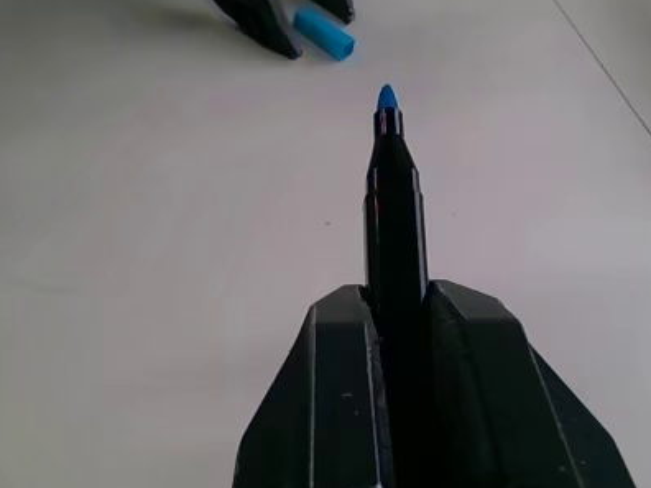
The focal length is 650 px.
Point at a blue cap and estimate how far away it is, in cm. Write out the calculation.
Location: (311, 23)
Edges: (296, 12), (350, 53)
Size in pixels = √((350 - 296)² + (53 - 12)²) = 68 px
Physical size ≈ 3.5 cm
Depth = focal length × physical size / size in pixels = 650 × 3.5 / 68 = 33.5 cm
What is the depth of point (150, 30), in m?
0.321
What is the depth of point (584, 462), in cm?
6.1
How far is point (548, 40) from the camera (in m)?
0.370
